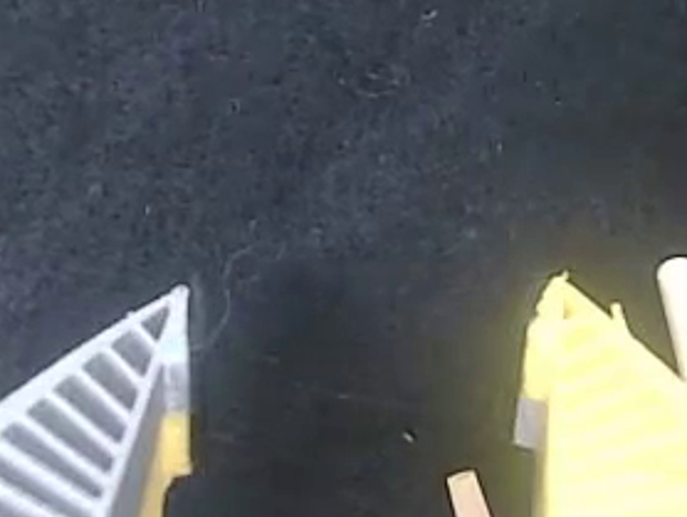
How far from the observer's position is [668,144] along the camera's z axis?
0.158 m

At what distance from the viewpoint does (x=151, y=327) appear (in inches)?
4.81

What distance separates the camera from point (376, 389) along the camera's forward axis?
153 mm

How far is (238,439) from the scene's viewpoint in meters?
0.150

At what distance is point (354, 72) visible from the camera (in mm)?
150

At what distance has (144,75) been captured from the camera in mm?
146

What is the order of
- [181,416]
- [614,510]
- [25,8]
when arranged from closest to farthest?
[614,510] → [181,416] → [25,8]

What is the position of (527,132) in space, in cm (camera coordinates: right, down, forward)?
(2.5, -1.7, 15.4)

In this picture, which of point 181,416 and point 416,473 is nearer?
point 181,416

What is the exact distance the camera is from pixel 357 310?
15.2 cm

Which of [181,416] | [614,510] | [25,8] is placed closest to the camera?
[614,510]

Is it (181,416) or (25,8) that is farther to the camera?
(25,8)

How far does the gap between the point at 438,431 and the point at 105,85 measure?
64 millimetres

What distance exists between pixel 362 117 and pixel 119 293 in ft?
0.130

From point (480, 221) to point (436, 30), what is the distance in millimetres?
27

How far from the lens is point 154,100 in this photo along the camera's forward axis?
0.146 metres

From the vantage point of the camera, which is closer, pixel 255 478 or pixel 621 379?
pixel 621 379

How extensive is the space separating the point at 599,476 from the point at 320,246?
0.059 metres

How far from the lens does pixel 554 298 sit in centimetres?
12.8

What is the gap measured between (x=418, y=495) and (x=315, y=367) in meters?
0.022

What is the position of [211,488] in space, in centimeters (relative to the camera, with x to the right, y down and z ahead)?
(-1.7, 3.0, 15.0)

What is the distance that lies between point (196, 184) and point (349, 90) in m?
0.024

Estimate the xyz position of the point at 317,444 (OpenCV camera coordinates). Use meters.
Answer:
(-0.003, 0.024, 0.152)
